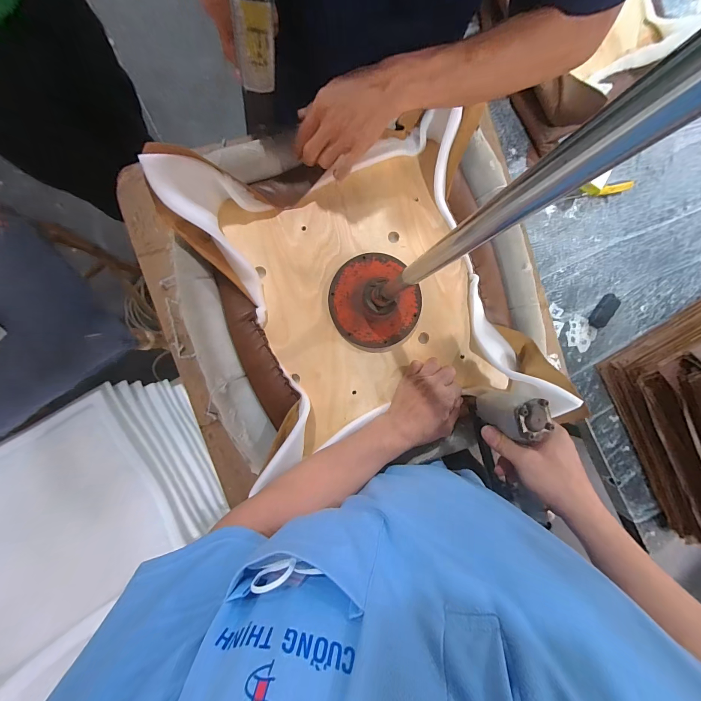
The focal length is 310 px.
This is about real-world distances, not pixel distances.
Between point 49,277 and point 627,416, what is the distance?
167.2 cm

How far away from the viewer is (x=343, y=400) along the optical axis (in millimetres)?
485

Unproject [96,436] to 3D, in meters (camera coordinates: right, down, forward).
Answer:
(-0.671, 0.227, 0.809)

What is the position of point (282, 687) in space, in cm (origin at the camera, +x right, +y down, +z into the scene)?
(-3.3, 16.2, 14.7)

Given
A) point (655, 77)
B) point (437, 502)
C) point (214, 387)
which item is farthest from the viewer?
point (214, 387)

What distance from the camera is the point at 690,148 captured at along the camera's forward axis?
3.157 ft

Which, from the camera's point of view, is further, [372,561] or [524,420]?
[524,420]

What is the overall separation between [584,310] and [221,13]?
107.3 centimetres

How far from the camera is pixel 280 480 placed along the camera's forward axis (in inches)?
13.76

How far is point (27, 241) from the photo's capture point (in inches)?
29.43

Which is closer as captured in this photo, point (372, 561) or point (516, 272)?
point (372, 561)

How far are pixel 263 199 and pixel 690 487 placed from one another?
1.26 metres

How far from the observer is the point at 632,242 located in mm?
945

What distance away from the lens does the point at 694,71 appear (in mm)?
80

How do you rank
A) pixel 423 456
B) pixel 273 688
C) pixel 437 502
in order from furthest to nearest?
1. pixel 423 456
2. pixel 437 502
3. pixel 273 688

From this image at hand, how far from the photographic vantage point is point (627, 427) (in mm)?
932

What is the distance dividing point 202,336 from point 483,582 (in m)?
0.41

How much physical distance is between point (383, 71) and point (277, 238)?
247 mm

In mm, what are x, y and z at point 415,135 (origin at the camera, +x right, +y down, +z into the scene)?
(104, -343, 489)

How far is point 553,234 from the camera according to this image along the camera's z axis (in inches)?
35.69

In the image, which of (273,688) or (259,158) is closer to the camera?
(273,688)

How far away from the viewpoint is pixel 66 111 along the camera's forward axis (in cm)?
76.9

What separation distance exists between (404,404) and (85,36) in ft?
3.59
